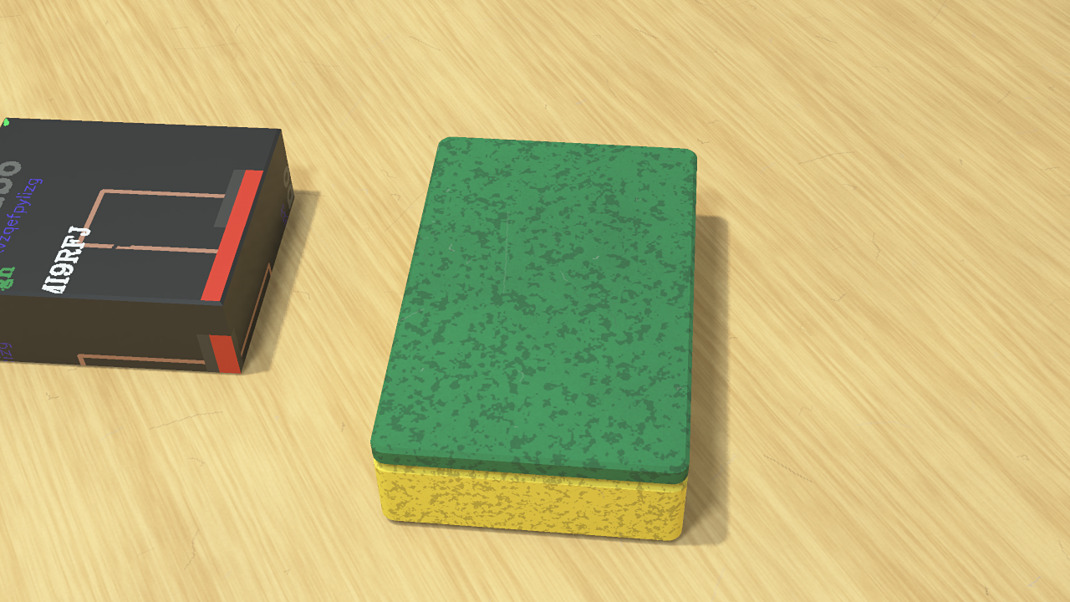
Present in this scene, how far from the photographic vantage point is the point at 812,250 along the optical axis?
1.235 feet

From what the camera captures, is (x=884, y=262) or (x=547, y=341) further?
(x=884, y=262)

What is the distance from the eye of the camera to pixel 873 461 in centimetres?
32.6

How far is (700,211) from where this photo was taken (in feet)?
1.27

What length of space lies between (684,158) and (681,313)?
0.185 feet

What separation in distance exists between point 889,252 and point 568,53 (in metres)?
0.13

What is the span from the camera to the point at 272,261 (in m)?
0.37

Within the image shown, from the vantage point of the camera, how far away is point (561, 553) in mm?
310

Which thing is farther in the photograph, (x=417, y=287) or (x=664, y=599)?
(x=417, y=287)

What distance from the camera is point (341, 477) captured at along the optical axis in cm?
32.5

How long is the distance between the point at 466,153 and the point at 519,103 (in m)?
0.07

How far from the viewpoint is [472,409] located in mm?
302

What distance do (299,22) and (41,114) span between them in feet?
0.29

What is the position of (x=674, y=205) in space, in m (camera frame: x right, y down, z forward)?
(0.036, -0.025, 0.347)

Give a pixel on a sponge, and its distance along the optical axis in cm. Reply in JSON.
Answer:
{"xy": [545, 342], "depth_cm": 31.6}

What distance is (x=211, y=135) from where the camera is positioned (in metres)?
0.37

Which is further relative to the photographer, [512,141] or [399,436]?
[512,141]

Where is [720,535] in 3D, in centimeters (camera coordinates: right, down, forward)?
(4.3, 5.4, 31.2)
